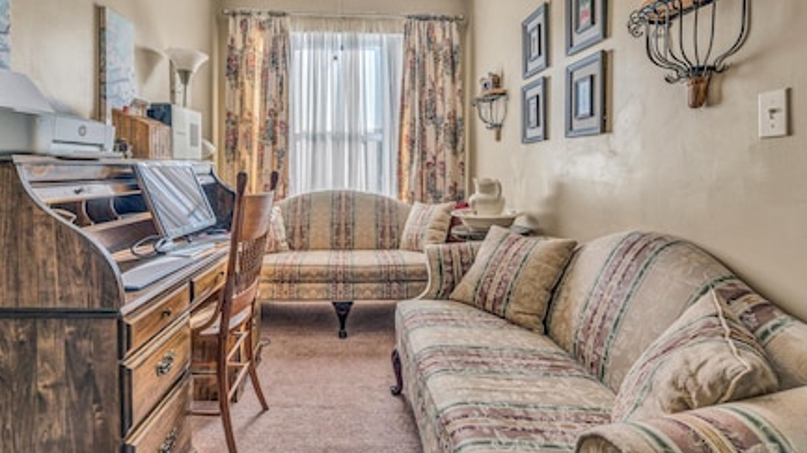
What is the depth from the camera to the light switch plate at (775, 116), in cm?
127.7
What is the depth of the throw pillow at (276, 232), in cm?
382.1
